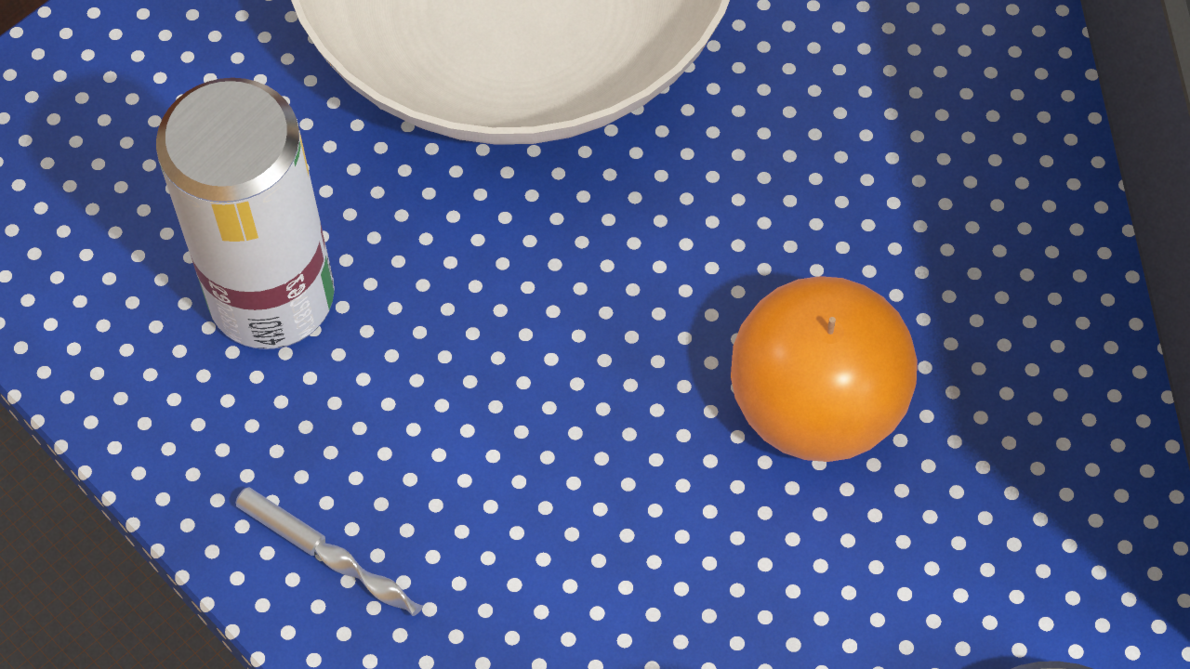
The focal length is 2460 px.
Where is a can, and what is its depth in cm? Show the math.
Position in the image: (247, 211)
Edges: (182, 229), (314, 197)
Span in the image = √((314 - 182)² + (229 - 197)²) = 136 px
Actual span ≈ 5.1 cm
Distance = focal length × actual span / span in the image = 2460 × 5.1 / 136 = 92.2 cm
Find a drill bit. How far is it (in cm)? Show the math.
Position in the image: (321, 548)
Edges: (239, 494), (418, 611)
Span in the image = √((418 - 239)² + (611 - 494)²) = 214 px
Actual span ≈ 8.8 cm
Distance = focal length × actual span / span in the image = 2460 × 8.8 / 214 = 101.2 cm
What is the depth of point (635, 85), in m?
1.05
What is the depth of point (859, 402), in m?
0.94
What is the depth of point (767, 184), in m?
1.05
